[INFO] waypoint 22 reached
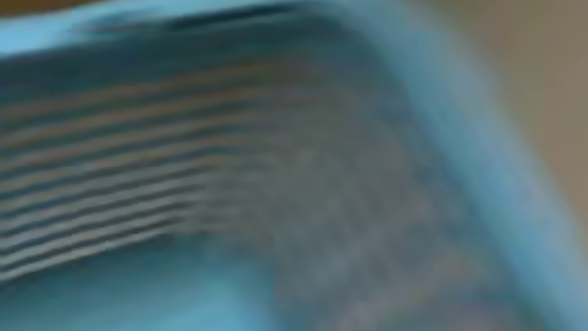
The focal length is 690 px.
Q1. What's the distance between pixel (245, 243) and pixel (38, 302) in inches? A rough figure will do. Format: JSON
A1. {"result_in": 6}

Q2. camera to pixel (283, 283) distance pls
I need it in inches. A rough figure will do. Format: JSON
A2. {"result_in": 17}

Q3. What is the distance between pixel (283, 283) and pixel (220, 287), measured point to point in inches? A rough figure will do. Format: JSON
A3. {"result_in": 3}

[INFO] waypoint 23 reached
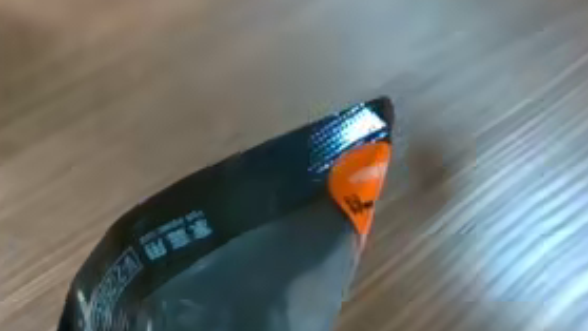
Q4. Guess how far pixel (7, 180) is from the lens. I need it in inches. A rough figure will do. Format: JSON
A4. {"result_in": 10}

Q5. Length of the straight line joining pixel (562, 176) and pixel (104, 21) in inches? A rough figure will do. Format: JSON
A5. {"result_in": 10}

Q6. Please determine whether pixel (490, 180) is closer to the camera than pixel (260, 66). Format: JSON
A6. {"result": false}

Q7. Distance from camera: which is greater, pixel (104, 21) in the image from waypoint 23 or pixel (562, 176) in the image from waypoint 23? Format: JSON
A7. {"result": "pixel (562, 176) in the image from waypoint 23"}

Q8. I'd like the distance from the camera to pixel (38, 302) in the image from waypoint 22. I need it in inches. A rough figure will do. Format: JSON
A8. {"result_in": 18}

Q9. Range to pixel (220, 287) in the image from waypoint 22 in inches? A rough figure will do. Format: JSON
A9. {"result_in": 19}

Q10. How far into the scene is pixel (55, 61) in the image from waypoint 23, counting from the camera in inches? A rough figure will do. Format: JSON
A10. {"result_in": 10}

